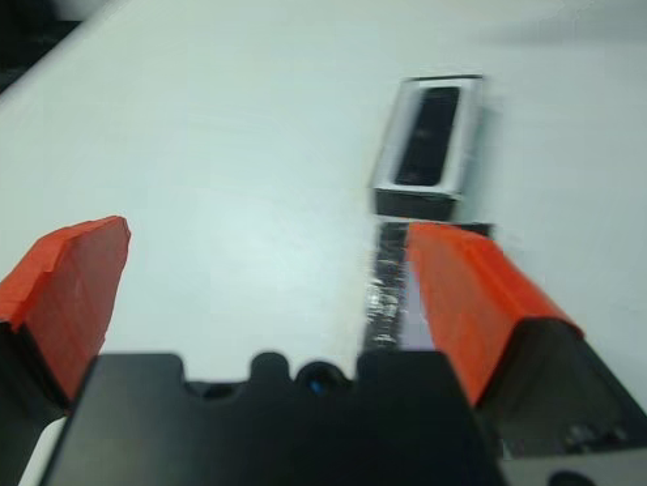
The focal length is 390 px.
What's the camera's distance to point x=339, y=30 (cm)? Estimated at 42.4 centimetres.
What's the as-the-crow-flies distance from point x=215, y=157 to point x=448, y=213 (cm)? 20.3 centimetres or so.
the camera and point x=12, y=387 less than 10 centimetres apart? Yes.
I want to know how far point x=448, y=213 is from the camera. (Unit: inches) Close to 9.4 inches.
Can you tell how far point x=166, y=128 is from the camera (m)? Maybe 0.388 metres.
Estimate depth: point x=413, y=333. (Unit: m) Approximately 0.206 metres.
